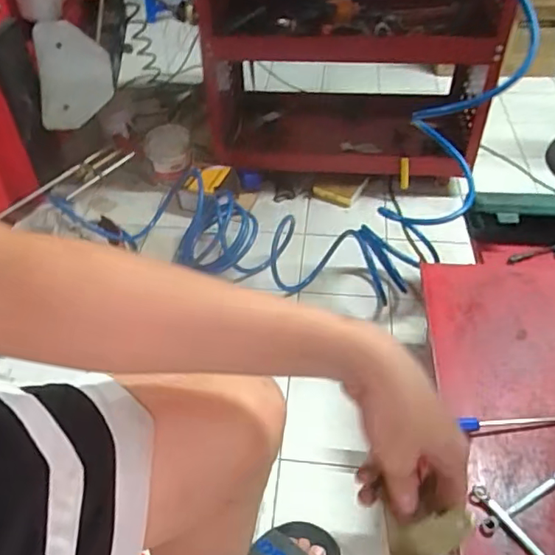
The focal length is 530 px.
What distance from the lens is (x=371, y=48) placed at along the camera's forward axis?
114.1cm

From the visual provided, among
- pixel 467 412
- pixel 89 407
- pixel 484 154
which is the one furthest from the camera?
pixel 484 154

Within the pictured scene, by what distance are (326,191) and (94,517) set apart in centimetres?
111.0

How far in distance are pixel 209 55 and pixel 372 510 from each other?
37.96 inches

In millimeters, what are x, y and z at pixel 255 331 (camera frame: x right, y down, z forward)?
(-14, 33, 326)

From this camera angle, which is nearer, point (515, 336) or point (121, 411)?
point (121, 411)

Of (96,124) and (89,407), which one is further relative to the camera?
(96,124)

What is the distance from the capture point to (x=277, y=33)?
3.750 feet

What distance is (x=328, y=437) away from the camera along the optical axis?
0.917m

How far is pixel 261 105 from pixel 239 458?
52.87 inches

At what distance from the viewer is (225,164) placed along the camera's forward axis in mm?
1374

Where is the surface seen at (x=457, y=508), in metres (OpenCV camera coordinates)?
(0.121, 0.155, 0.364)

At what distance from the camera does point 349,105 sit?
1.500 meters

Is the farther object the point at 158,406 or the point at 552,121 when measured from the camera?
the point at 552,121

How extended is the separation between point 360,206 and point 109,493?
113.8 centimetres

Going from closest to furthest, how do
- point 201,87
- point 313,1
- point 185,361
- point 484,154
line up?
1. point 185,361
2. point 313,1
3. point 484,154
4. point 201,87

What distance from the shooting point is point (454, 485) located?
362 mm

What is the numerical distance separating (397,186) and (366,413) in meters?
1.113

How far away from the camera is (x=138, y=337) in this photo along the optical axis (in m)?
0.324

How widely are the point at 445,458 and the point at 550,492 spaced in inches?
17.19

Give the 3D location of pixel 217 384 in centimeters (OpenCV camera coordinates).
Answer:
(-4.5, 8.0, 39.6)

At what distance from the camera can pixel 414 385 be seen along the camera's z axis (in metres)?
0.322

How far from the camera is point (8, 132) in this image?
48.03 inches
